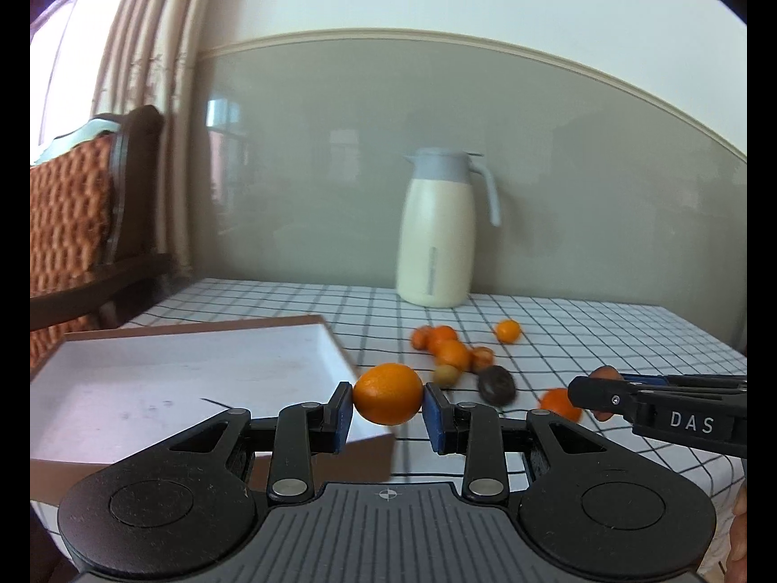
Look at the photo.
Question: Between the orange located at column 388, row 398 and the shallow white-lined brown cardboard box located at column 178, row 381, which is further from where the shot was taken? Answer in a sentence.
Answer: Ranking the shallow white-lined brown cardboard box located at column 178, row 381 and the orange located at column 388, row 398 by depth, the farther comes out as the shallow white-lined brown cardboard box.

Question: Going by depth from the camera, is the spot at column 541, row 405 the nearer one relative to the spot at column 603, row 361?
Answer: yep

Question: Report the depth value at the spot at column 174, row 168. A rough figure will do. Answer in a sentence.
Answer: The camera's distance to the spot at column 174, row 168 comes out to 58cm.

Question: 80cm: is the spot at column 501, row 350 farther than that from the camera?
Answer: nope

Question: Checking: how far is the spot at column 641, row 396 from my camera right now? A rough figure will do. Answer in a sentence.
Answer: In camera coordinates, the spot at column 641, row 396 has a depth of 10cm.

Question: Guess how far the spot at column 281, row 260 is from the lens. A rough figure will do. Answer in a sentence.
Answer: In camera coordinates, the spot at column 281, row 260 has a depth of 69cm.

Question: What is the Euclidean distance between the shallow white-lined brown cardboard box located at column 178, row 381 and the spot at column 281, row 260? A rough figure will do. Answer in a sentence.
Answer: The vector from the shallow white-lined brown cardboard box located at column 178, row 381 to the spot at column 281, row 260 has a length of 44cm.

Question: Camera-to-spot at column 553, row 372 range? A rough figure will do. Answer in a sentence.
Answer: The distance from the camera to the spot at column 553, row 372 is 37cm.

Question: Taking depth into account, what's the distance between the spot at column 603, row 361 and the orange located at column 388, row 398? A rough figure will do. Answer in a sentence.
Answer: Taking depth into account, the spot at column 603, row 361 and the orange located at column 388, row 398 are 40cm apart.

